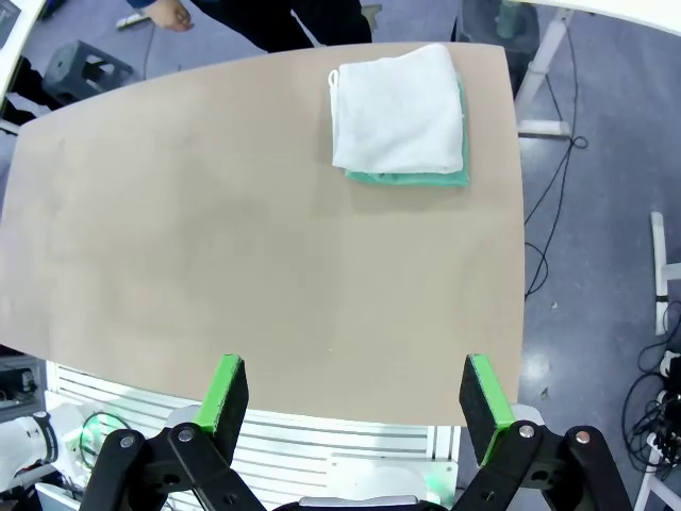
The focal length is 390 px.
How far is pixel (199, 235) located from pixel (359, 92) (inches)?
around 13.3 in
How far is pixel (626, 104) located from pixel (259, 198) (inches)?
around 65.6 in
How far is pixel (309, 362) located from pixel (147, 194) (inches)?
around 16.3 in
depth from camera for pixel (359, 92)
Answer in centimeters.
around 51.3 cm
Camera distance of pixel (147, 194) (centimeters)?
around 63.0 cm
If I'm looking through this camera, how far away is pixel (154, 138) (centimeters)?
around 63.9 cm
